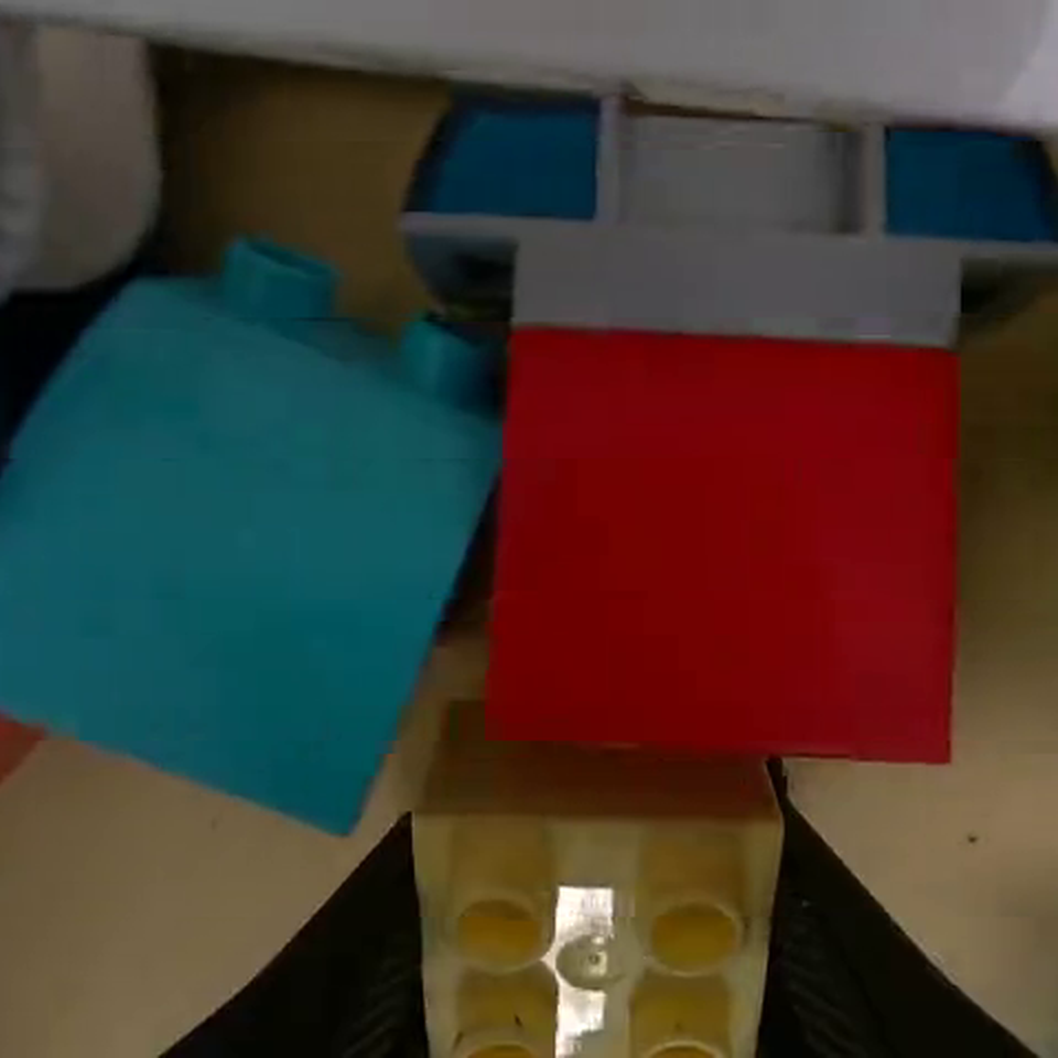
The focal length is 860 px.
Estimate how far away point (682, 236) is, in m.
0.06
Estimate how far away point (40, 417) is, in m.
0.06
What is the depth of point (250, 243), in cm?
6.7
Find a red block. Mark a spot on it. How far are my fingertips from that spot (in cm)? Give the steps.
Where the fingertips would meet: at (596, 849), depth ≈ 9.5 cm
Red block: at (728, 560), depth ≈ 6.0 cm
Forward = object depth − fingertip depth = 6.0 − 9.5 = -3.5 cm
Right of the fingertips ≈ 0.9 cm
Down from the fingertips ≈ -3.3 cm
Total distance = √(forward² + right² + down²) = √((-3.5)² + 0.9² + (-3.3)²) = 4.9 cm
